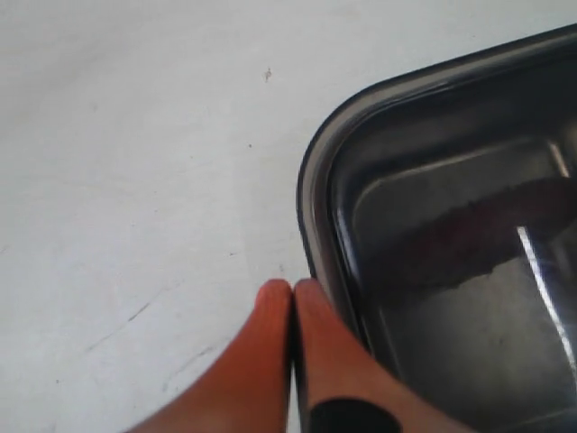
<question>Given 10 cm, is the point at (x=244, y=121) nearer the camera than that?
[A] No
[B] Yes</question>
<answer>[A] No</answer>
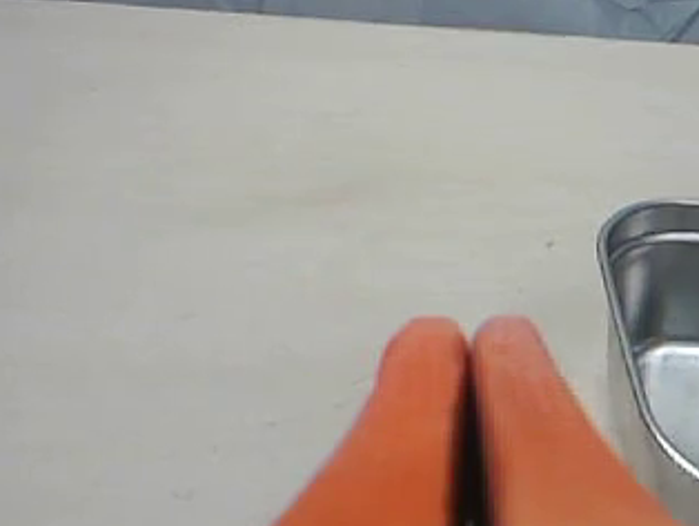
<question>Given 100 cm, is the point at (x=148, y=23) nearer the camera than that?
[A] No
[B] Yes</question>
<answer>[B] Yes</answer>
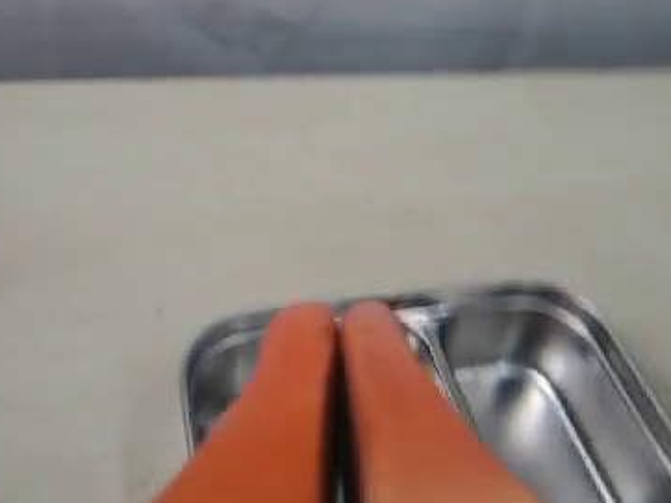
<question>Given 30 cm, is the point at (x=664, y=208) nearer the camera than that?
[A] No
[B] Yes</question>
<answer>[A] No</answer>
